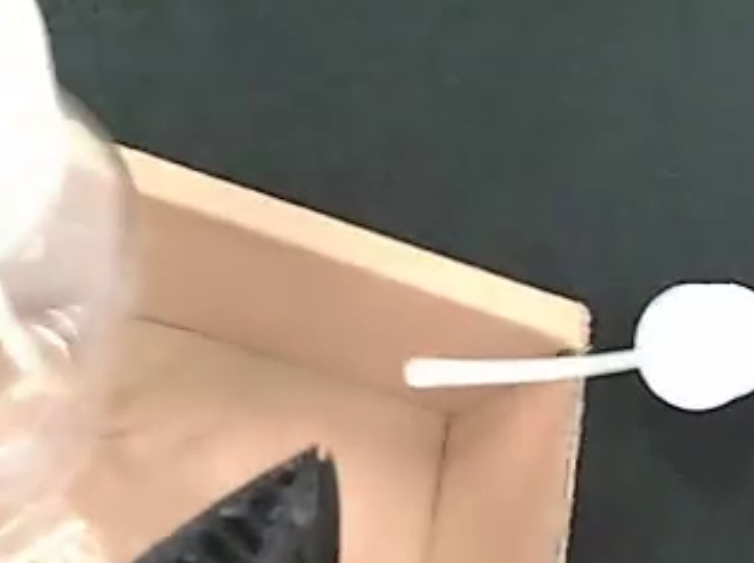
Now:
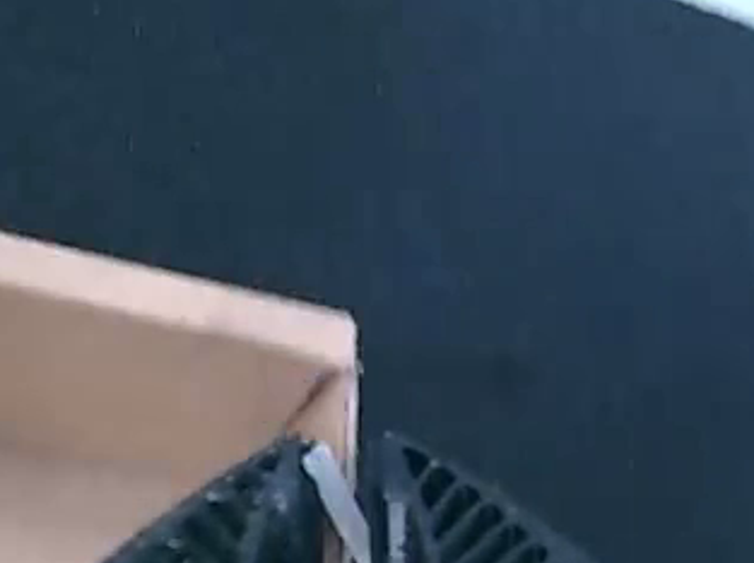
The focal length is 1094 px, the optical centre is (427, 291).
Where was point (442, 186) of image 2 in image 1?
[640, 155]
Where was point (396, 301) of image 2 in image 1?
[591, 256]
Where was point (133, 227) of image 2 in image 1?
[388, 176]
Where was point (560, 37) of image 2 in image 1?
out of view
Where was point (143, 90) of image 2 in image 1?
[402, 55]
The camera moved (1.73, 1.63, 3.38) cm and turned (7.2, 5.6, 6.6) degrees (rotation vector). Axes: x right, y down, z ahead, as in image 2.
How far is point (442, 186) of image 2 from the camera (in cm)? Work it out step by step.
In image 1: (640, 155)
Lens distortion: small
Without the rotation = (640, 155) rotated by (-7.2, -5.6, -6.6) degrees = (521, 277)
Parallax in y = 277 - 186 = 91 px
Pixels from centre = 277 - 291 = -14 px
Depth = (focal length * move down - pixels from centre * move ahead) / parallax = (1094 * 1.63 - (-14) * 3.38) / 91 = (1783.22 - (-47.32)) / 91 = 1830.54 / 91 = 20.1 cm
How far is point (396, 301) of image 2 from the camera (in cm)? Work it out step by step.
In image 1: (591, 256)
Lens distortion: small
Without the rotation = (591, 256) rotated by (-7.2, -5.6, -6.6) degrees = (486, 381)
Parallax in x = 486 - 396 = 90 px
Pixels from centre = 486 - 427 = 59 px
Depth = (focal length * move right - pixels from centre * move ahead) / parallax = (1094 * 1.73 - 59 * 3.38) / 90 = (1892.62 - 199.42) / 90 = 1693.2 / 90 = 18.8 cm
